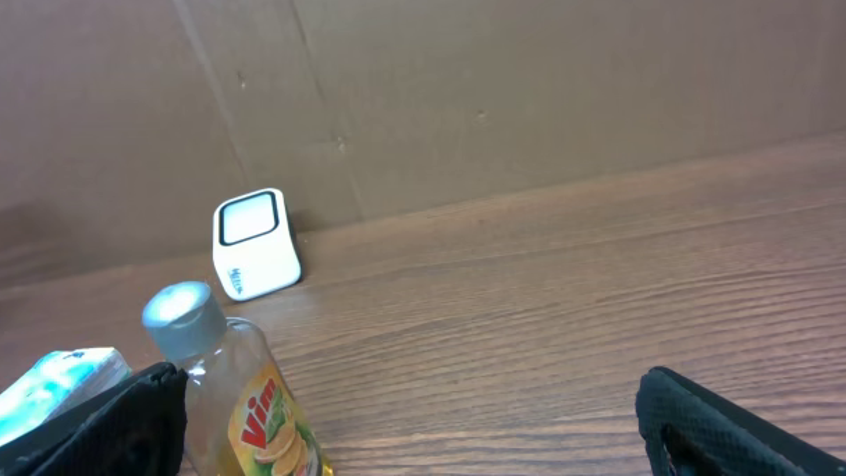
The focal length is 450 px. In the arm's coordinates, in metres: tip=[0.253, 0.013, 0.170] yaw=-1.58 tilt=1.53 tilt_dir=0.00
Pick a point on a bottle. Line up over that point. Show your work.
Bottle: pixel (249, 434)
Spot straight below the gripper: below the picture
Offset right in the picture ~ -0.110 m
Offset up in the picture ~ 0.081 m
Picture right, in the arm's axes = (cos(yaw), sin(yaw)) = (cos(-1.58), sin(-1.58)) = (-0.009, -1.000)
Picture up, in the arm's axes = (-sin(yaw), cos(yaw)) = (1.000, -0.009)
Move = offset right * picture right + offset up * picture up = -0.110 * (-0.009, -1.000) + 0.081 * (1.000, -0.009) = (0.082, 0.109) m
Goal = tip + move = (0.253, 0.013) + (0.082, 0.109) = (0.335, 0.122) m
Length of the move = sqrt(0.082**2 + 0.109**2) = 0.136 m
Already lined up (within 0.02 m)? 0.136 >= 0.02, so no
